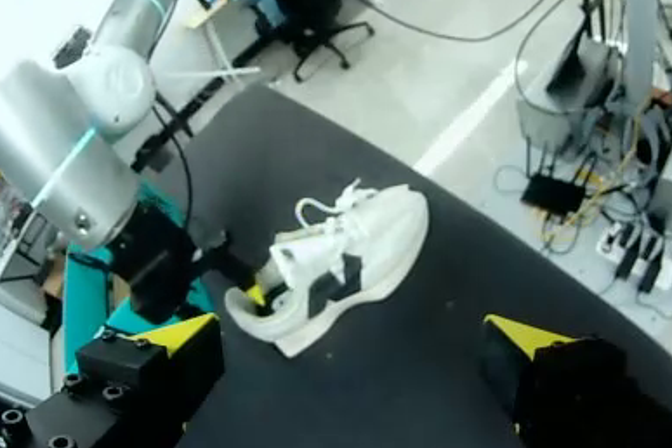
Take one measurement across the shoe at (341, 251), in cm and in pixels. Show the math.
Physical span ≈ 25.6 cm
Endpoints: (271, 341), (394, 186)
Apparent span = √((394 − 271)² + (341 − 186)²) = 198 px
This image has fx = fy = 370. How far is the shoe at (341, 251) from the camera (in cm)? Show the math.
Depth = focal length × physical span / apparent span = 370 × 25.6 / 198 = 47.8 cm
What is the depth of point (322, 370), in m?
0.43
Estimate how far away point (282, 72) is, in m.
2.81
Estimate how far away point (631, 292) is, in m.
0.77
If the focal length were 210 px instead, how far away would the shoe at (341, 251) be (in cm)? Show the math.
Depth = focal length × physical span / apparent span = 210 × 25.6 / 198 = 27.2 cm
